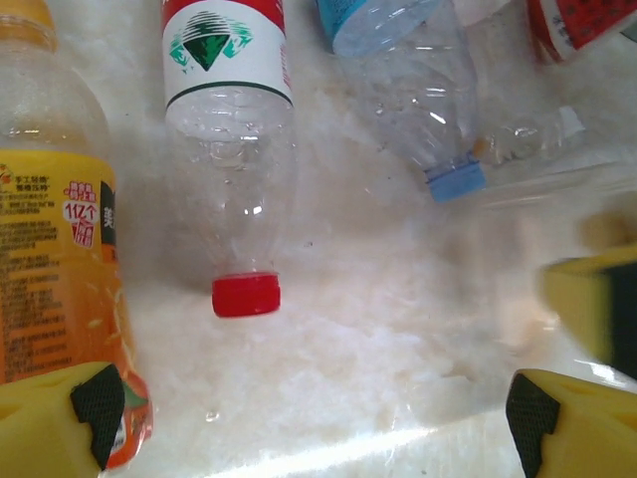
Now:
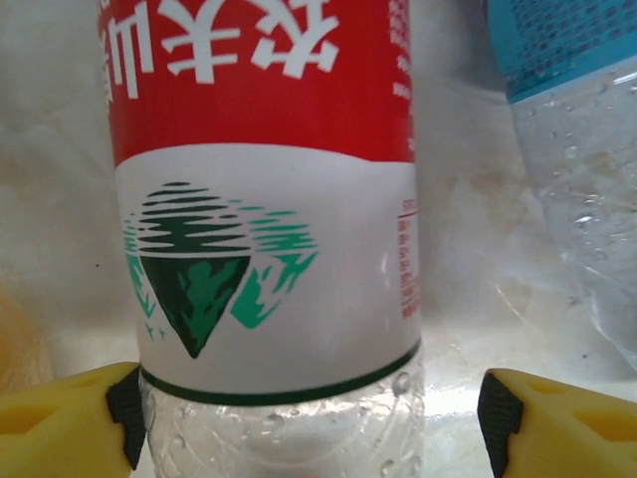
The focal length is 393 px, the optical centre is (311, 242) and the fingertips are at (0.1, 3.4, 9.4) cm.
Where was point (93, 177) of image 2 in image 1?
[127, 67]
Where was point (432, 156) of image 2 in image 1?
[304, 77]
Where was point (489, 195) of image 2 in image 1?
[332, 97]
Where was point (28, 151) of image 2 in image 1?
[90, 51]
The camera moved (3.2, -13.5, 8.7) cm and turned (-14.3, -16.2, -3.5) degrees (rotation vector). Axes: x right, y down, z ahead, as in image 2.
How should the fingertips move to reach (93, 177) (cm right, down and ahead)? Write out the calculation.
Match in image 1: (127, 67)
Lens distortion: small
With the camera's turn undone = (127, 67) rotated by (14.3, 16.2, 3.5) degrees = (247, -54)
Parallax in y = -54 - 177 = -231 px
Pixels from centre = -54 - 242 = -296 px
Depth = (focal length * move down - pixels from centre * move ahead) / parallax = (393 * (-13.5) - (-296) * 8.7) / (-231) = (-5305.5 - (-2575.2)) / (-231) = -2730.3 / (-231) = 11.8 cm
Right of the camera = (x - centre x) * depth / focal length = (93 - 311) * 11.8 / 393 = -6.5 cm
Down from the camera = (y - centre y) * depth / focal length = (177 - 242) * 11.8 / 393 = -2.0 cm
Offset = (right, down, depth) - fingertips = (-6.5, -2.0, 11.8) - (0.1, 3.4, 9.4) = (-6.6, -5.4, 2.4) cm
Between the fingers? no
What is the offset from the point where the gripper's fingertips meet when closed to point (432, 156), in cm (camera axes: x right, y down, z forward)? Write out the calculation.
Match in image 1: (304, 77)
Lens distortion: small
With the camera's turn undone = (304, 77) rotated by (14.3, 16.2, 3.5) degrees = (442, -63)
Parallax in y = -63 - 156 = -219 px
Pixels from centre = -63 - 242 = -305 px
Depth = (focal length * move down - pixels from centre * move ahead) / parallax = (393 * (-13.5) - (-305) * 8.7) / (-219) = (-5305.5 - (-2653.5)) / (-219) = -2652 / (-219) = 12.1 cm
Right of the camera = (x - centre x) * depth / focal length = (432 - 311) * 12.1 / 393 = 3.7 cm
Down from the camera = (y - centre y) * depth / focal length = (156 - 242) * 12.1 / 393 = -2.6 cm
Offset = (right, down, depth) - fingertips = (3.7, -2.6, 12.1) - (0.1, 3.4, 9.4) = (3.6, -6.0, 2.7) cm
Between the fingers? no
